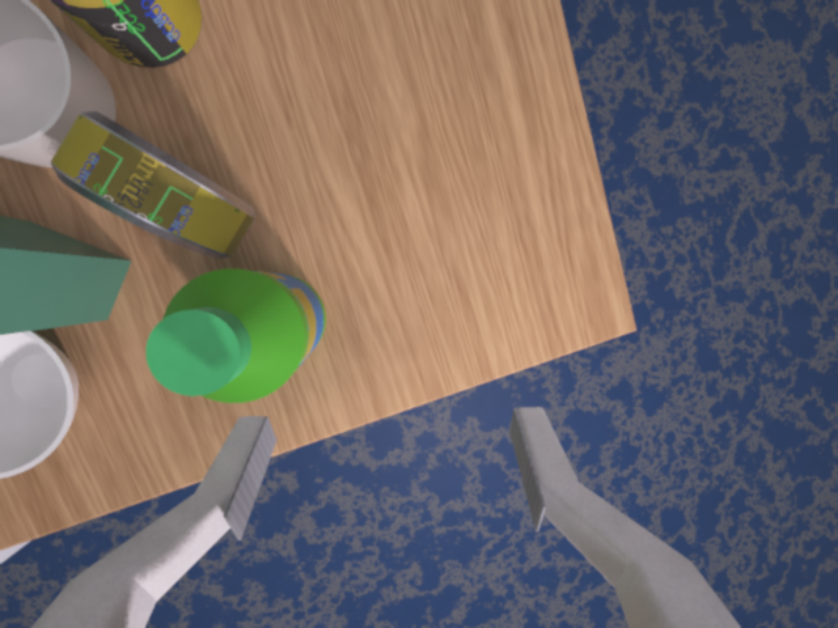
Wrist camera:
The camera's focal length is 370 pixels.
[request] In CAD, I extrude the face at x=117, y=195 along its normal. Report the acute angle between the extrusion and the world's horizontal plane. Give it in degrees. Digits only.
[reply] 82
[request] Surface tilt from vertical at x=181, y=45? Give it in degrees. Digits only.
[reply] 0
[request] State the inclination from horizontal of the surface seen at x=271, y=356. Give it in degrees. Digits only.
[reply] 56
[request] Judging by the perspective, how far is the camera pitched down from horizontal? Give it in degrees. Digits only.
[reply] 81
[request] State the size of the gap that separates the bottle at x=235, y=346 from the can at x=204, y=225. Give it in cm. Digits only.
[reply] 1.3
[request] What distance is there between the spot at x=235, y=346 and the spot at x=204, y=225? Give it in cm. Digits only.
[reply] 8.6
